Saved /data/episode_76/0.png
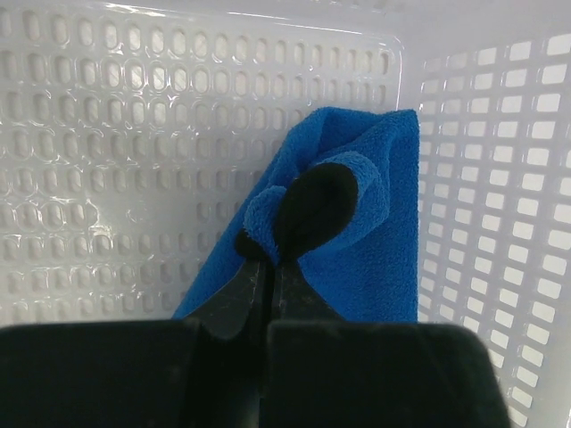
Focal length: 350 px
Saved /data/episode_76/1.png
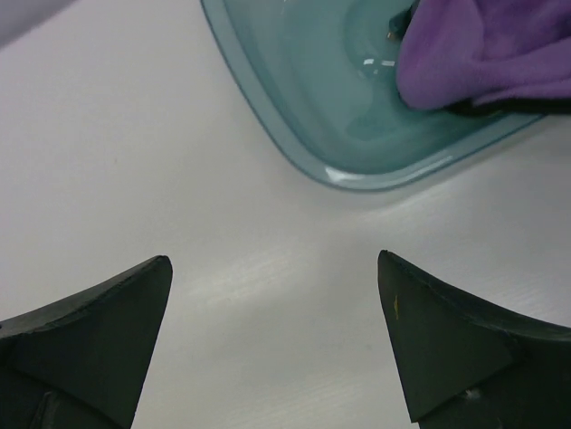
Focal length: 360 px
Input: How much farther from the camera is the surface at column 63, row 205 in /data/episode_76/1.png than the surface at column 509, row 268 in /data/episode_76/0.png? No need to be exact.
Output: 23 cm
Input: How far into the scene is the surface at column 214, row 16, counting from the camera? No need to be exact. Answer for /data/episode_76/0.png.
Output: 16 cm
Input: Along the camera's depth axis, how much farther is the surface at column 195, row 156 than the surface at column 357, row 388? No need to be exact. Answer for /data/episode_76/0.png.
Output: 14 cm
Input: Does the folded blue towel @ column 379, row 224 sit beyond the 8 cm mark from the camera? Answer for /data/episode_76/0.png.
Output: yes
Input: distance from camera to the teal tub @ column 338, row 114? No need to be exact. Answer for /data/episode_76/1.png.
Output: 32 cm
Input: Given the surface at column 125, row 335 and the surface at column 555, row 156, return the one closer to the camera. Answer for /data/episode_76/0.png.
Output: the surface at column 125, row 335
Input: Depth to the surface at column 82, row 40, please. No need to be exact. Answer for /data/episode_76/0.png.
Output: 15 cm
